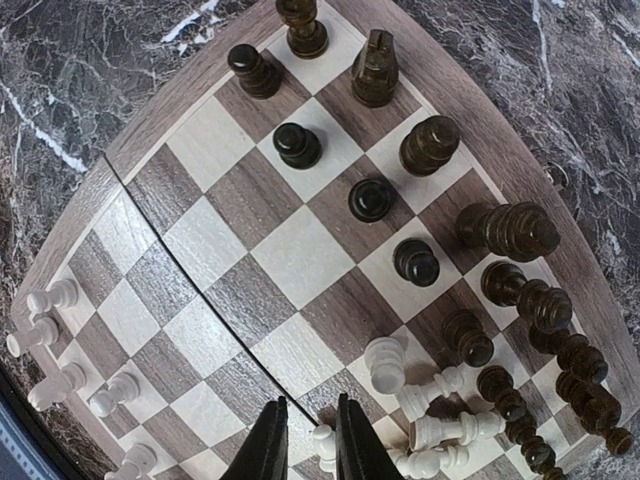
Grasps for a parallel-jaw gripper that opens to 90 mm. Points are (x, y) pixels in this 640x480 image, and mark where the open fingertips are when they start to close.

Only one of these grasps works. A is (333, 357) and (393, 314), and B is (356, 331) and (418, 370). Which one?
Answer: B

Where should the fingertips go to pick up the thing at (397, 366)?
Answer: [[337, 363], [428, 349]]

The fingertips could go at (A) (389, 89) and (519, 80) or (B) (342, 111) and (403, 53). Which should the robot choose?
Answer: B

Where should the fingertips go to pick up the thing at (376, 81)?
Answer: [[320, 113], [426, 61]]

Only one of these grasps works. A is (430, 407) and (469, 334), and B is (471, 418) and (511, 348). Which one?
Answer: B

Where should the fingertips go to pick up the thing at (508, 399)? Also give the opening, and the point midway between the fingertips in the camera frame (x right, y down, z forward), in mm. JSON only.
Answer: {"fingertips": [[490, 411], [499, 360]], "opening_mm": 25, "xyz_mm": [77, 61, 120]}

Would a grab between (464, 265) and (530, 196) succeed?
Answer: Yes

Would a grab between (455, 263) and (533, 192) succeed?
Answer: Yes

